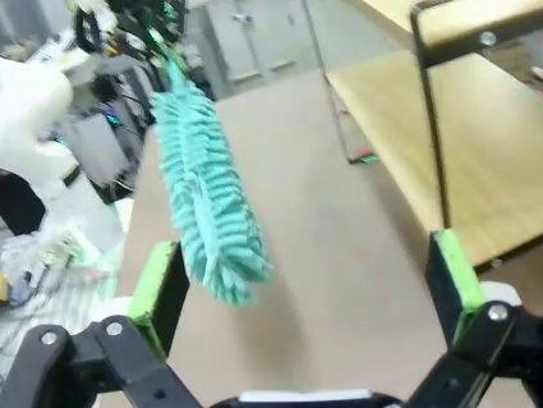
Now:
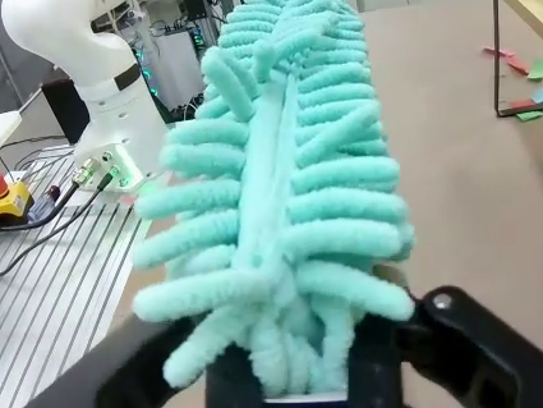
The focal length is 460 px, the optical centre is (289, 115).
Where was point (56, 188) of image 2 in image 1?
[29, 273]
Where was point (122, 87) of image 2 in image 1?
[68, 184]
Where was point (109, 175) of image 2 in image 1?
[71, 256]
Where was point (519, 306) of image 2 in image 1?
[365, 287]
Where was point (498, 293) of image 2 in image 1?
[351, 282]
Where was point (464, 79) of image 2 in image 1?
[325, 139]
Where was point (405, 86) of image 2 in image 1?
[283, 151]
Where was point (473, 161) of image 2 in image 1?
[331, 200]
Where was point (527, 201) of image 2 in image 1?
[368, 220]
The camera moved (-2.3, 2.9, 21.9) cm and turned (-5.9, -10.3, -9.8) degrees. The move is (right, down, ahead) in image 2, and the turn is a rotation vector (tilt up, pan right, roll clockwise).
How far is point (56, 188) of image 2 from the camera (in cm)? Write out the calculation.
In image 1: (29, 273)
Lens distortion: too large to triangulate
Estimated depth ≈ 80.4 cm
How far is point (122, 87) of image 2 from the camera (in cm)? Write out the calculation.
In image 1: (68, 184)
Lens distortion: too large to triangulate
Estimated depth ≈ 71.0 cm
